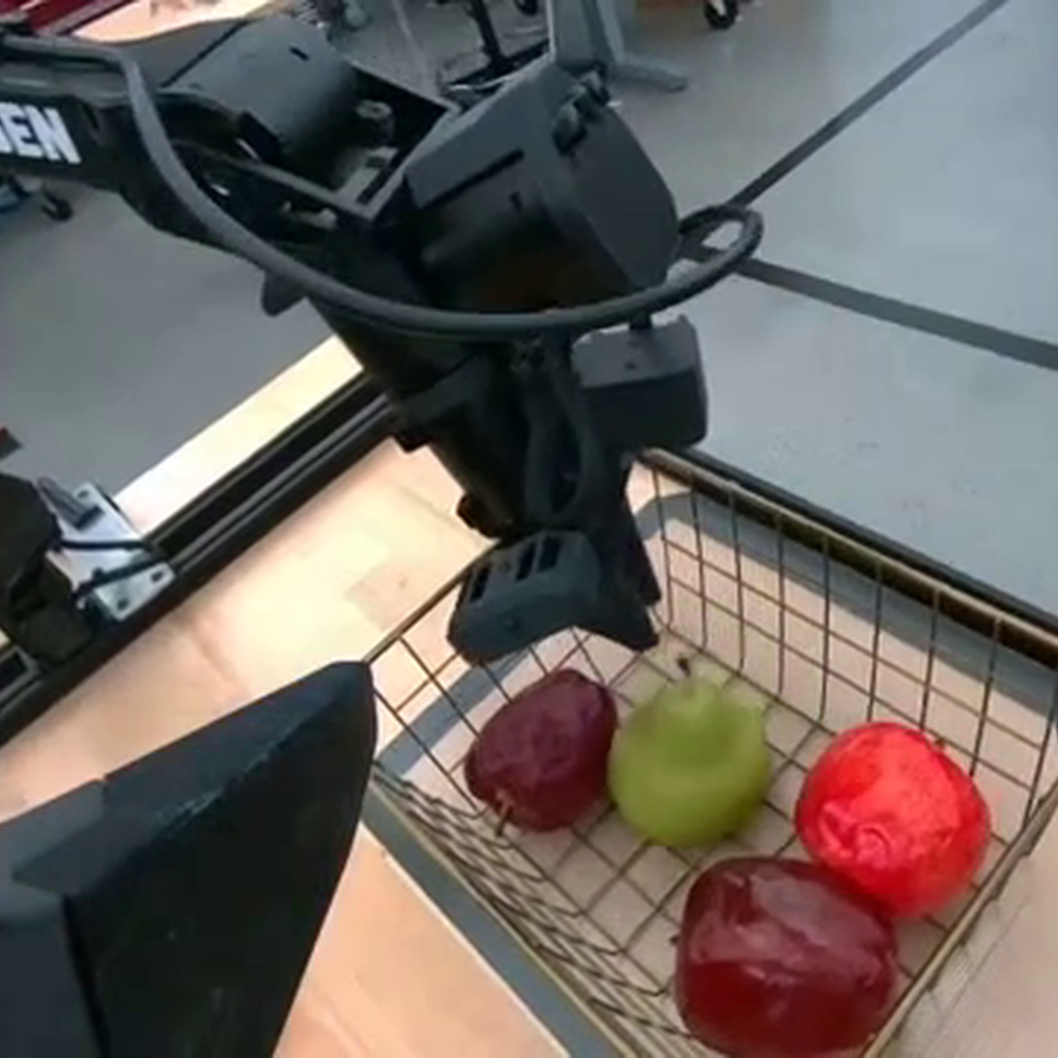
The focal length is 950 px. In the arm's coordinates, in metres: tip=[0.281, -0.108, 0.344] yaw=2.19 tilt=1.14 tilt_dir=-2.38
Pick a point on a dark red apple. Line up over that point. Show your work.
Dark red apple: pixel (786, 938)
Going straight down, the gripper lands: below the image
Error right in the image: about -0.030 m
Error up in the image: about 0.078 m
Image right, in the arm's axes = (cos(yaw), sin(yaw)) = (cos(2.19), sin(2.19)) = (-0.580, 0.814)
Image up, in the arm's axes = (-sin(yaw), cos(yaw)) = (-0.814, -0.580)
Move = error right * image right + error up * image up = -0.030 * (-0.580, 0.814) + 0.078 * (-0.814, -0.580) = (-0.046, -0.070) m
New position = tip + move = (0.281, -0.108) + (-0.046, -0.070) = (0.235, -0.178) m
Length of the move = sqrt((-0.046)^2 + (-0.070)^2) = 0.084 m
Lined up before the move (within 0.02 m)? 0.084 >= 0.02, so no
